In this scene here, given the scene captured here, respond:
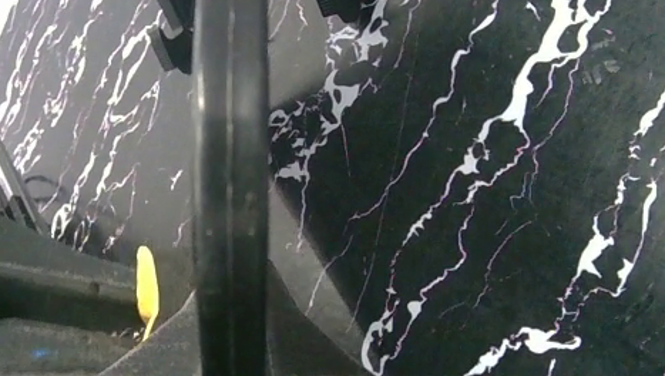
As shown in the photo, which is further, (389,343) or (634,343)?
(389,343)

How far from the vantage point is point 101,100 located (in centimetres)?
53.1

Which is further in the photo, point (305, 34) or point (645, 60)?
point (305, 34)

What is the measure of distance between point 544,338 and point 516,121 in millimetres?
91

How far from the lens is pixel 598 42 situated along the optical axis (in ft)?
0.863

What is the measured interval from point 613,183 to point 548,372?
7.5cm

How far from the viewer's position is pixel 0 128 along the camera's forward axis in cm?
68.6

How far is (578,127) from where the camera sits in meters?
0.260

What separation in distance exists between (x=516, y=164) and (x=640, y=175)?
47 mm

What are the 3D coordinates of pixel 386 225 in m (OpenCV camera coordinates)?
(0.025, 0.018, 0.307)

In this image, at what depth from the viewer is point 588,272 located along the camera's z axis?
245 mm

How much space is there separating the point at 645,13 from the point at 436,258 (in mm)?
127

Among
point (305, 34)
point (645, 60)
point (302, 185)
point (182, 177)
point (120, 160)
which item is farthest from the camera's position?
point (120, 160)

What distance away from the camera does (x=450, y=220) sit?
28.6 centimetres

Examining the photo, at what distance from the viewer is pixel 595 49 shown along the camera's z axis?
0.263 meters

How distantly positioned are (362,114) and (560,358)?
0.153 meters

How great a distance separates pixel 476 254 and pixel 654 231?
0.220 feet

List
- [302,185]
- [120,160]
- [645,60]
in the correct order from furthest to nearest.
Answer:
[120,160] > [302,185] > [645,60]

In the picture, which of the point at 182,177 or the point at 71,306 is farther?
the point at 182,177

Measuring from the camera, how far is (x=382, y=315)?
0.297 m

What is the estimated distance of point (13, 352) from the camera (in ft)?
0.479

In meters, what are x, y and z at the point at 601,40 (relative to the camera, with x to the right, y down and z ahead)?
(0.106, -0.059, 0.262)

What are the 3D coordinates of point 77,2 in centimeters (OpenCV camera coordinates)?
(-26.6, -19.5, 61.6)
